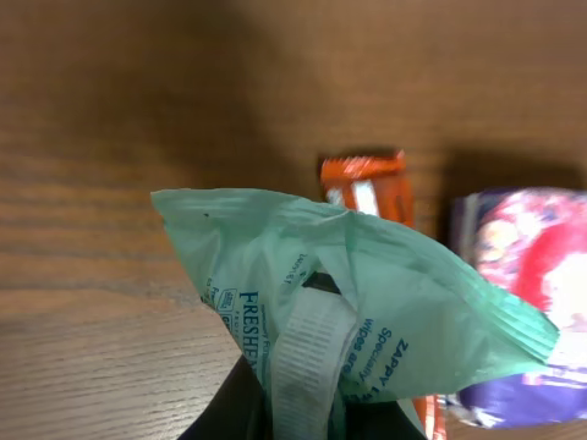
**How far is the surface at (x=3, y=413) away from the surface at (x=61, y=198) in inches? Return JSON.**
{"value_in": 3.9}

**If I drew a straight line from the surface at (x=494, y=401) to the surface at (x=371, y=89), how long would it be in inches? Return JSON.**
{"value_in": 7.0}

**What is the distance between the camera and the surface at (x=371, y=89) in inches? Return JSON.**
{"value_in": 9.0}

**Depth to the surface at (x=203, y=49), please. I need it in inches. Return JSON.**
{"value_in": 7.9}

**Check whether the distance from the camera to the surface at (x=61, y=198) is below 10 in. Return JSON.**
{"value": true}

